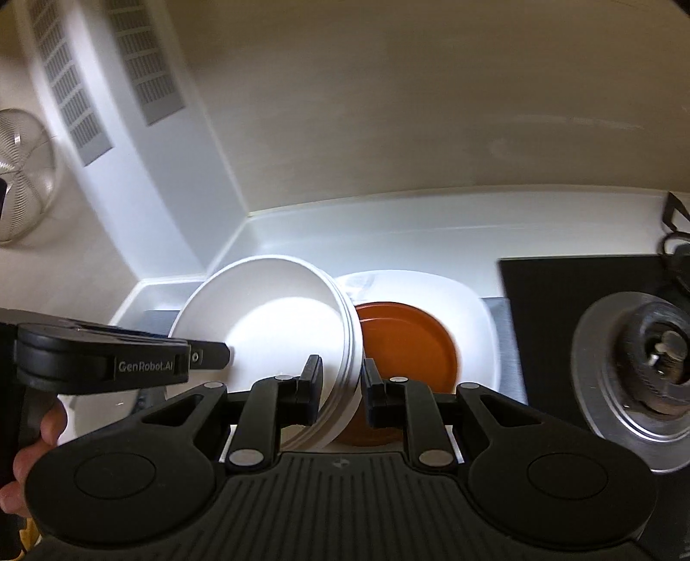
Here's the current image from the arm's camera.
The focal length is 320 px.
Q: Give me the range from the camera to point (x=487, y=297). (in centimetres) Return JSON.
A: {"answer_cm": 32.5}
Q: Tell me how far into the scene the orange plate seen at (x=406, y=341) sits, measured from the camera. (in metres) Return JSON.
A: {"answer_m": 0.302}
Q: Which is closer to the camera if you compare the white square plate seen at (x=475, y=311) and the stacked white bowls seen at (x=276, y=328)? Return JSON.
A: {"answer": "stacked white bowls"}
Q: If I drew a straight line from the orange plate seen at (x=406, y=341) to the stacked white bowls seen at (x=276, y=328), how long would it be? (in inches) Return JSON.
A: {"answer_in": 6.3}
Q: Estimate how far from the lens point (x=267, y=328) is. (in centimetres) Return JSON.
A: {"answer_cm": 18.2}
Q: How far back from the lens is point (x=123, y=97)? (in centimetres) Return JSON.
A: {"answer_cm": 25.6}
